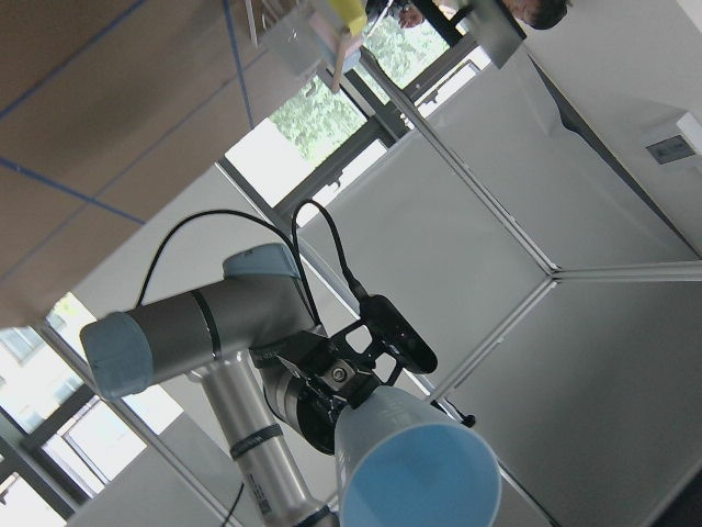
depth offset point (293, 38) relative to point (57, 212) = -16.0 cm
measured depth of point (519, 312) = 150.6 cm
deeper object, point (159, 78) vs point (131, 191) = point (131, 191)
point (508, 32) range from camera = 104.4 cm
